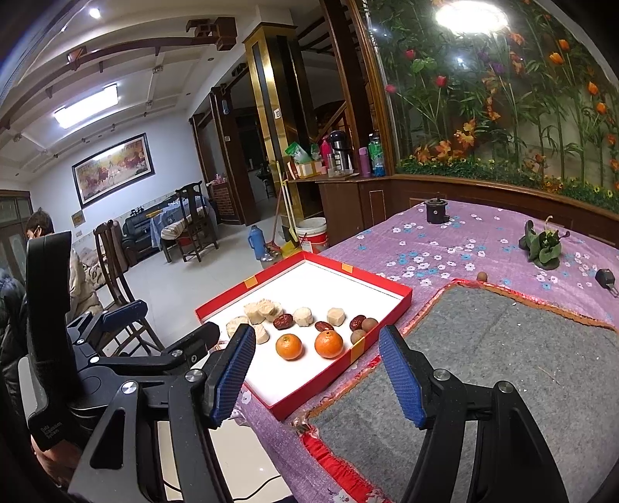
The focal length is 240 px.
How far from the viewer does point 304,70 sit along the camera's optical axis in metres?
1.873

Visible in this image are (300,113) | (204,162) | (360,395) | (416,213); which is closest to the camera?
(360,395)

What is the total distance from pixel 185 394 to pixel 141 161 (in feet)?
18.340

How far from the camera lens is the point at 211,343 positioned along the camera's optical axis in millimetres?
149

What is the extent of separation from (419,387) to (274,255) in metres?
2.235

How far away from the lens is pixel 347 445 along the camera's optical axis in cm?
17.4

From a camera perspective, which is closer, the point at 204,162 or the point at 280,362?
the point at 280,362

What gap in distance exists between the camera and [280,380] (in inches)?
10.26

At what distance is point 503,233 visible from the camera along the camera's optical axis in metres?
0.493

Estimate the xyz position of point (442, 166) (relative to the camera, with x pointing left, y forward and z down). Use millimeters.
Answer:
(-806, 1272, -640)

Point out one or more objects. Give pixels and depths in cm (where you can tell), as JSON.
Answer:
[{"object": "red box", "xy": [302, 399], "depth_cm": 22.5}, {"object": "person", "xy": [39, 228]}, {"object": "grey mat", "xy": [503, 348], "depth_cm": 22.3}]

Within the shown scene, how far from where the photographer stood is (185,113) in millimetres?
3947

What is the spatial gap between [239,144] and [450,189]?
342.9 cm

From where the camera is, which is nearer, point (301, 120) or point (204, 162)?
point (301, 120)

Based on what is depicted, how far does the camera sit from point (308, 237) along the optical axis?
2.169 metres

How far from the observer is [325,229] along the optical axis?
6.983 ft

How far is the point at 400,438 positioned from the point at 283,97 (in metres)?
2.508

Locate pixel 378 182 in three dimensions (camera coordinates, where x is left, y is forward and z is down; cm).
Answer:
(-44.4, 158.4, -60.0)
